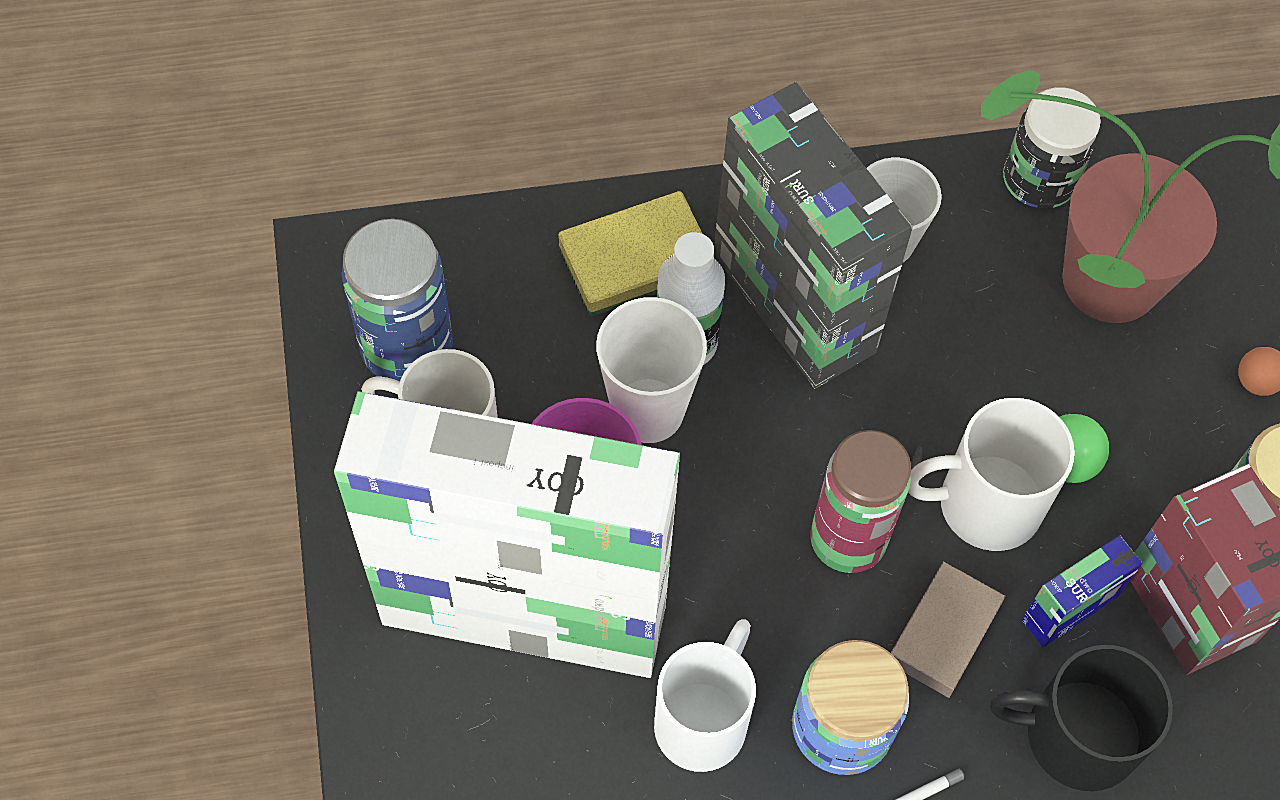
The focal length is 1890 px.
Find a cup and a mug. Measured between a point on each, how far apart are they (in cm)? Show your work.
Cup: pixel (651, 362), depth ≈ 151.7 cm
Mug: pixel (1097, 714), depth ≈ 142.4 cm
Difference in the image plane ≈ 42.9 cm
Depth difference = 151.7 - 142.4 = 9.3 cm
Total distance = √(difference in the image plane² + depth difference²) = √(42.9² + 9.3²) = 43.9 cm
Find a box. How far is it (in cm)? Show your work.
Position in the image: (510, 531)
Opposite edges: (344, 504), (668, 565)
Span in the image = √((668 - 344)² + (565 - 504)²) = 330 px
Physical span ≈ 21.5 cm
Depth = focal length · physical span / span in the image = 1890 · 21.5 / 330 = 123.1 cm
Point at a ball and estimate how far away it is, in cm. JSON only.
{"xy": [1261, 371], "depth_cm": 151.7}
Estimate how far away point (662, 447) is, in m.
1.517
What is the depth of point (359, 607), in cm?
145.3
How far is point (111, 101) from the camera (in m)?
2.500
